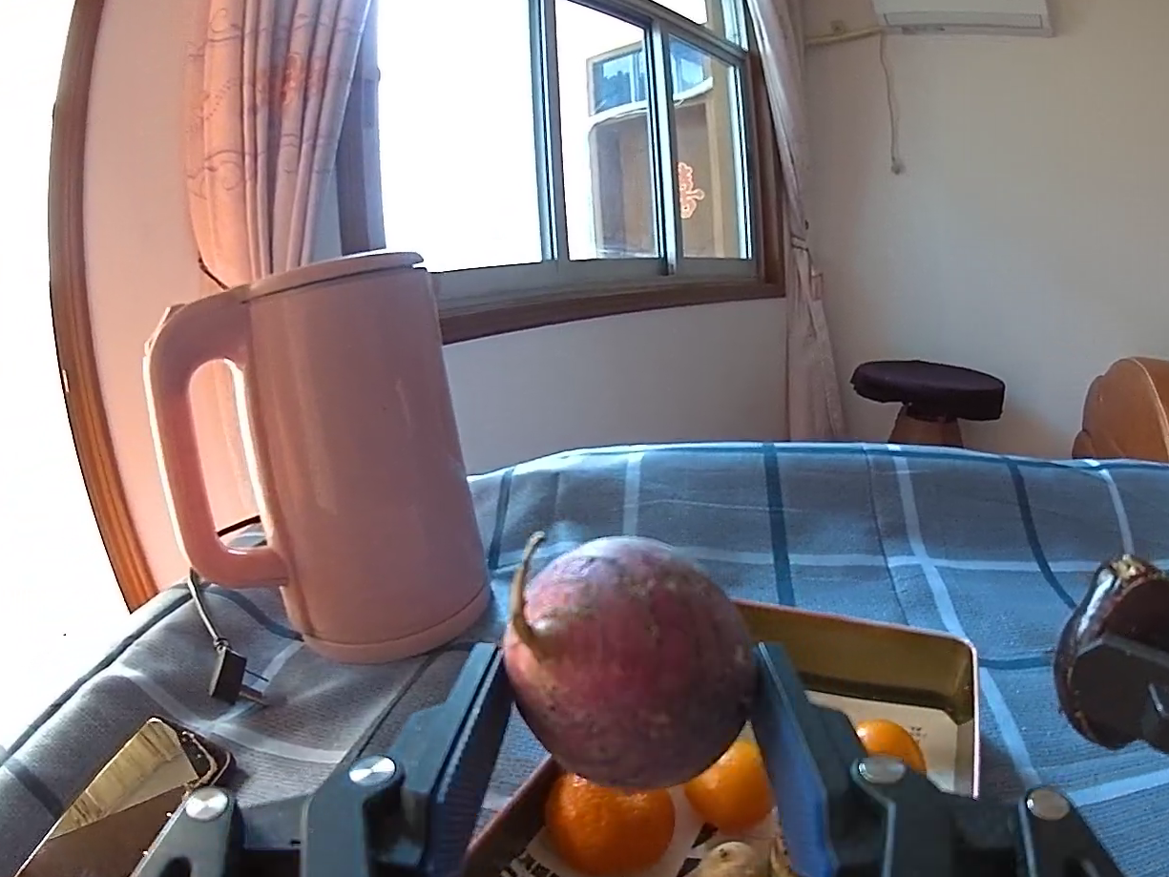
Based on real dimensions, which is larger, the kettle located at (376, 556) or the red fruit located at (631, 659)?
kettle
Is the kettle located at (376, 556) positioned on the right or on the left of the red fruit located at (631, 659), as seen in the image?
left
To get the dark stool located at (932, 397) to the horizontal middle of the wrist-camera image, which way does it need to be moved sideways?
left
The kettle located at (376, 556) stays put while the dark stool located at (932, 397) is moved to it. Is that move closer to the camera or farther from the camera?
closer
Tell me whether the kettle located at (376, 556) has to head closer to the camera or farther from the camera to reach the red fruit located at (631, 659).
closer
